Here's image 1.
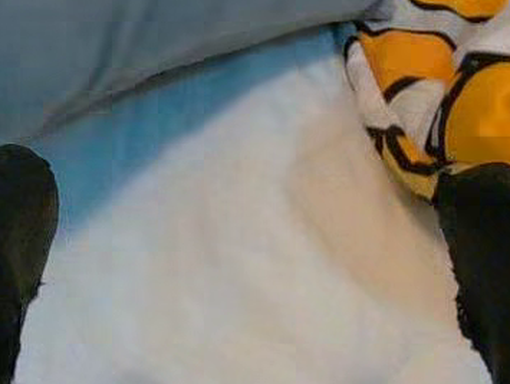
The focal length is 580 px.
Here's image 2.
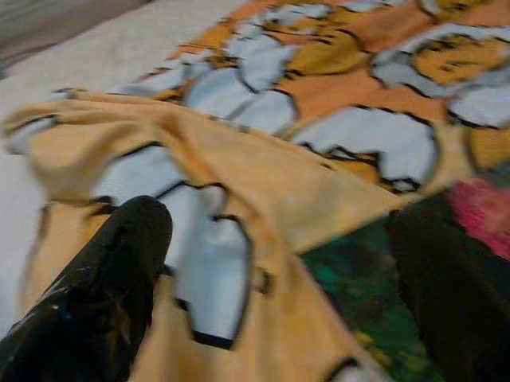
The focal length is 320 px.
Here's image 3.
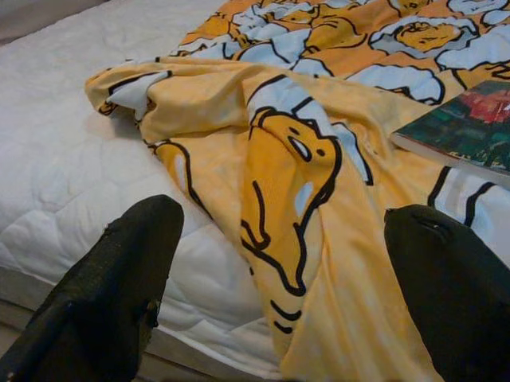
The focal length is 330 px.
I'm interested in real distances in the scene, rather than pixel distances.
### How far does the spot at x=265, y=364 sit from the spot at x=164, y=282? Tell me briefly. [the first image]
Somewhere around 5.0cm.

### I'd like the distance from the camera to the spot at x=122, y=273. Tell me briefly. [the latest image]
About 6.4cm.

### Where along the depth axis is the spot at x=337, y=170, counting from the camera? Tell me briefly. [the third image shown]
29.5cm, roughly.

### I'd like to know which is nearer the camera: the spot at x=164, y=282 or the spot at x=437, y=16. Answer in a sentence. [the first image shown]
That would be the spot at x=164, y=282.

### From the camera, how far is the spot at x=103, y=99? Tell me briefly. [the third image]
46.1cm, roughly.

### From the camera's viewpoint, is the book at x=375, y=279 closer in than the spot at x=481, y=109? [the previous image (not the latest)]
Yes

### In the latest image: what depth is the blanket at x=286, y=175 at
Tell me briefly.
Roughly 30.2cm from the viewpoint.

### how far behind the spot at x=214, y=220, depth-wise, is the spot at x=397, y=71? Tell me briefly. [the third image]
Looks like 14.2cm.

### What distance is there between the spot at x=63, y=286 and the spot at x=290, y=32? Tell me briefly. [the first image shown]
About 19.6cm, straight-line.

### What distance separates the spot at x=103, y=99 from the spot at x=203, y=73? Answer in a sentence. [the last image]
It comes to 15.3cm.

